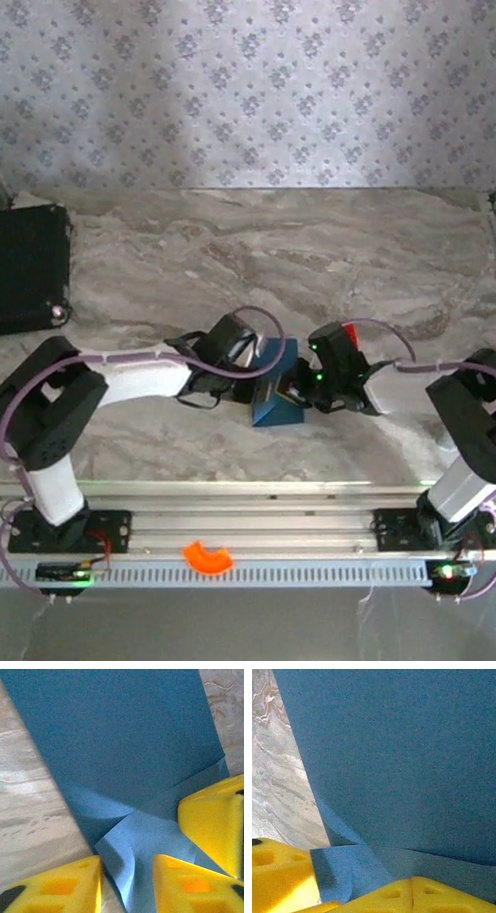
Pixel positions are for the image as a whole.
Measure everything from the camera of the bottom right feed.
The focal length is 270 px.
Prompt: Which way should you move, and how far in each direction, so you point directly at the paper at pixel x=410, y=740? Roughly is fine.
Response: 0 centimeters to the left and 5 centimeters up

